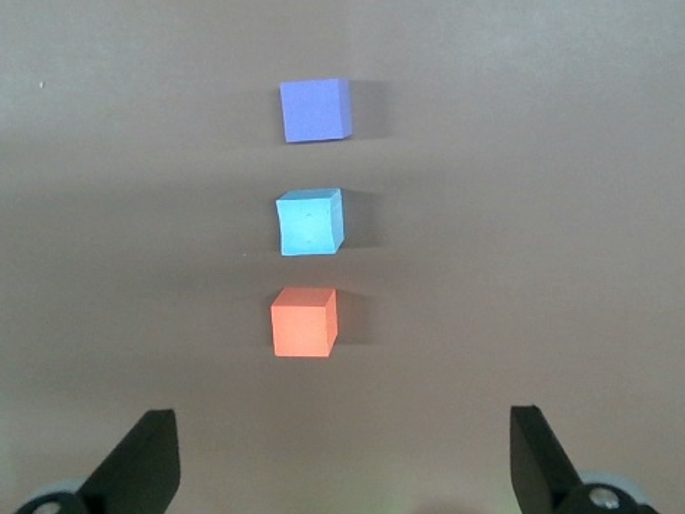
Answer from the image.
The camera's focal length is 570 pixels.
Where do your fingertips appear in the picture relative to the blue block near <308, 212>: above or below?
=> below
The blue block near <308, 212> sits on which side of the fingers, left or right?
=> left
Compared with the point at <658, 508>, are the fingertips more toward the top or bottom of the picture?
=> top
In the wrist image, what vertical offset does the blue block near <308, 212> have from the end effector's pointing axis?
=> up 8 millimeters
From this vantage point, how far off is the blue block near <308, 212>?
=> ~592 millimeters
